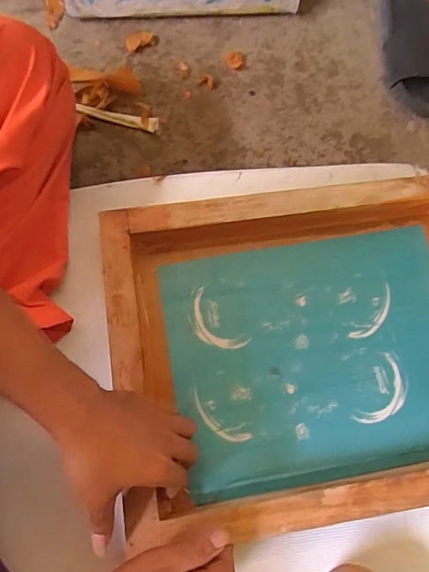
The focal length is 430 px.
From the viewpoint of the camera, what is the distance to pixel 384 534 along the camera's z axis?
456mm

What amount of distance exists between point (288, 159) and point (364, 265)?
0.709ft

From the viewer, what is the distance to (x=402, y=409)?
489mm

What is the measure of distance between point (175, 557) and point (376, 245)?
0.408m

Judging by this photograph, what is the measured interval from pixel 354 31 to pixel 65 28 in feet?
1.514

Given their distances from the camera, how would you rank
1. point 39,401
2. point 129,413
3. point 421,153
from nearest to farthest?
point 39,401
point 129,413
point 421,153

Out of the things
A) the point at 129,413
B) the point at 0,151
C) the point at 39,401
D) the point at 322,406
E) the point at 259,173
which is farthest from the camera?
the point at 259,173

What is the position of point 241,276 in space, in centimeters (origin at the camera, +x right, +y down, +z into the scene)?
(3.5, -1.1, 53.0)

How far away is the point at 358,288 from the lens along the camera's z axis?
0.525m

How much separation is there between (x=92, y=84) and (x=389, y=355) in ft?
1.862

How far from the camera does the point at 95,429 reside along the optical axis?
0.368m

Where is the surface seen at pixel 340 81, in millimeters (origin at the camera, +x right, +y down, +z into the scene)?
(202, -326, 684)

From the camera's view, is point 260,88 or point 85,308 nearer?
point 85,308

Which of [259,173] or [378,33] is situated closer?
[259,173]

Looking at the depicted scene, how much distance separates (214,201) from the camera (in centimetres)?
51.9

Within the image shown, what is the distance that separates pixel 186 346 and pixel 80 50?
1.664ft

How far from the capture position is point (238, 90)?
0.681 metres

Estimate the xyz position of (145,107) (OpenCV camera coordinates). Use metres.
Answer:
(-0.103, -0.270, 0.668)

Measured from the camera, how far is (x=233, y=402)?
1.628 ft

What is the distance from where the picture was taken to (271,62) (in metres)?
0.691

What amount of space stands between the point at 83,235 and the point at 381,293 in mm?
378

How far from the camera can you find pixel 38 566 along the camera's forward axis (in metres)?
0.454

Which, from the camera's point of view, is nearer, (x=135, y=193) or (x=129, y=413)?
(x=129, y=413)
